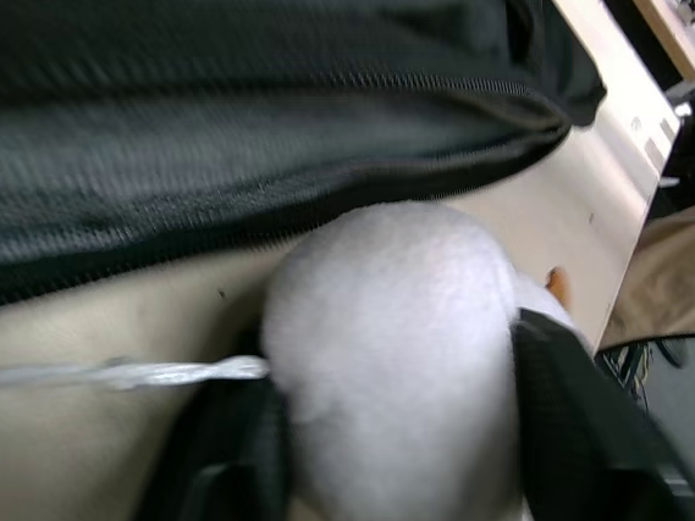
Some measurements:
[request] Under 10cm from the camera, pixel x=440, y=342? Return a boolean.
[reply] True
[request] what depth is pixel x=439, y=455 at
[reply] Maybe 6.9cm.
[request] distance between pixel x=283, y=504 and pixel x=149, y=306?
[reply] Somewhere around 4.7cm.
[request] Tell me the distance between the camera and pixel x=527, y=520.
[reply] Around 7.5cm.
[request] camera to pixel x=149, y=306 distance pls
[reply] The depth is 9.5cm.
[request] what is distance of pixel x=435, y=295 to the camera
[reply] About 7.3cm from the camera.
